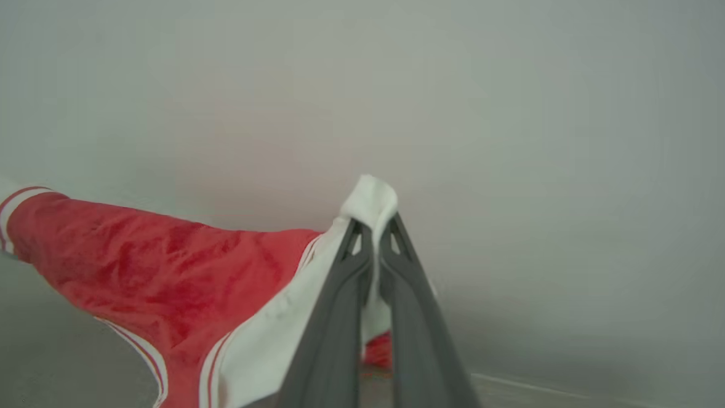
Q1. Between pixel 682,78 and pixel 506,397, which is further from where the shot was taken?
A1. Probably pixel 506,397.

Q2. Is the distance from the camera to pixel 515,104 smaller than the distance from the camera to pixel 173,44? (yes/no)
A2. yes

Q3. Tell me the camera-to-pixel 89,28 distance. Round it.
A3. Approximately 31 cm.

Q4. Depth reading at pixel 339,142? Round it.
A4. 31 cm or so.

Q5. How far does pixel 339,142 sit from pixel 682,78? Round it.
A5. Around 28 cm.

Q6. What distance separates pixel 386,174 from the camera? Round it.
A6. I'd say 31 cm.

